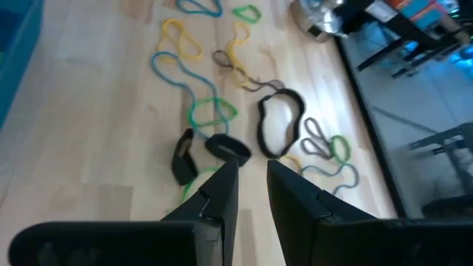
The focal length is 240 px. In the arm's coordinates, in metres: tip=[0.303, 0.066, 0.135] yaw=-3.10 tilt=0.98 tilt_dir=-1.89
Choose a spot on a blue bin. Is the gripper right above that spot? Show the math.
Blue bin: at (25, 32)
Where the gripper would land: (171, 224)
Offset right in the image: about -0.146 m
Offset up in the image: about 0.121 m
Image right, in the arm's axes = (cos(yaw), sin(yaw)) = (cos(-3.10), sin(-3.10)) = (-0.999, -0.042)
Image up, in the arm's axes = (-sin(yaw), cos(yaw)) = (0.042, -0.999)
Move = offset right * image right + offset up * image up = -0.146 * (-0.999, -0.042) + 0.121 * (0.042, -0.999) = (0.151, -0.115) m
Goal = tip + move = (0.303, 0.066) + (0.151, -0.115) = (0.454, -0.049) m
Length of the move = sqrt(0.151^2 + (-0.115)^2) = 0.190 m
Lined up (within 0.02 m)? 0.190 >= 0.02, so no
